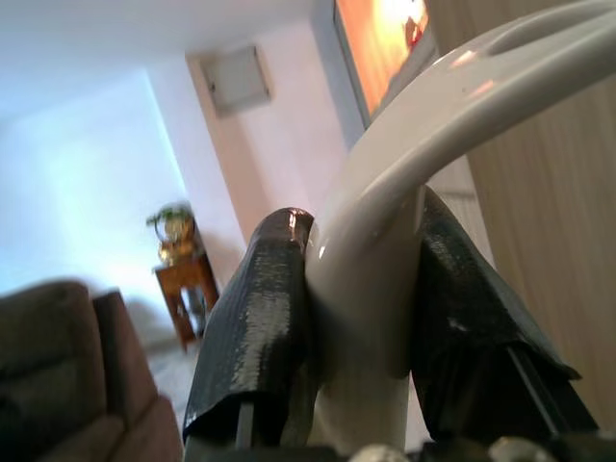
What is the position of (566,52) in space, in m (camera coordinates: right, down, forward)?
(0.057, -0.038, 0.085)

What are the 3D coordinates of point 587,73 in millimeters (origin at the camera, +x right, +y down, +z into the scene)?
(63, -34, 86)

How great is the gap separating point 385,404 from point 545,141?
1138 millimetres

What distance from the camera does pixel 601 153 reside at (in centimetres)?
99.9

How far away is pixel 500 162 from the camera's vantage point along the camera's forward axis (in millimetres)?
1019

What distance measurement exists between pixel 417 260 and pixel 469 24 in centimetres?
120.2

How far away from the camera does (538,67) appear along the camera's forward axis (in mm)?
87

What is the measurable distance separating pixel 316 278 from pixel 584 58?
76 millimetres

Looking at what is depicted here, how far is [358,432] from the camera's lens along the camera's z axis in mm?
79

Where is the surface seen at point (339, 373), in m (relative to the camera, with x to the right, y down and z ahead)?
(0.006, 0.028, 0.074)

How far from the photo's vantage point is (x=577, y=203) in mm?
1020

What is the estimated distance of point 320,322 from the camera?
0.071 metres

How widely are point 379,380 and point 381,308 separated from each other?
1.7 centimetres

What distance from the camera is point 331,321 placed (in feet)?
0.231

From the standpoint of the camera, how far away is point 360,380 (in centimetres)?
7.4

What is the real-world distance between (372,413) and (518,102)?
2.99 inches

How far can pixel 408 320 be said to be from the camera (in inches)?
2.63
